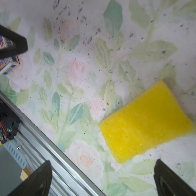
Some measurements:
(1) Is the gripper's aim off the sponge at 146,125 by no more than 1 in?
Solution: No.
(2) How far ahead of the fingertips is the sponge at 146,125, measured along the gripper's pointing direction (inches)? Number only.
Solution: 2.5
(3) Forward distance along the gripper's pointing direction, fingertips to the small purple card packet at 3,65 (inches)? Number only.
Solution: 8.5
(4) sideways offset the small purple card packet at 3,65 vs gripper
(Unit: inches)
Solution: left 9.3
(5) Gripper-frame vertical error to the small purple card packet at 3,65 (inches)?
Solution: up 1.7
